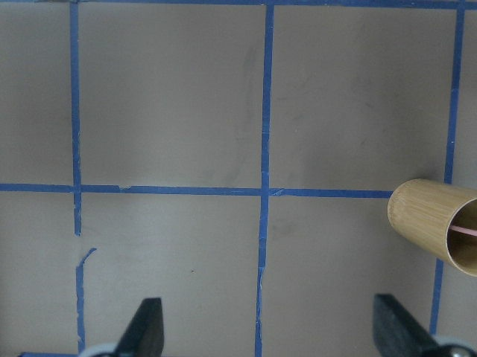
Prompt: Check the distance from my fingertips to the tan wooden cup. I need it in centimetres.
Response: ~27.7cm

